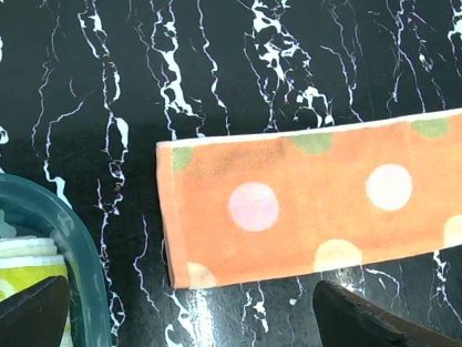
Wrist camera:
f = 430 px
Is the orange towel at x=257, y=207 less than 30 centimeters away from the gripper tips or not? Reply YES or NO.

YES

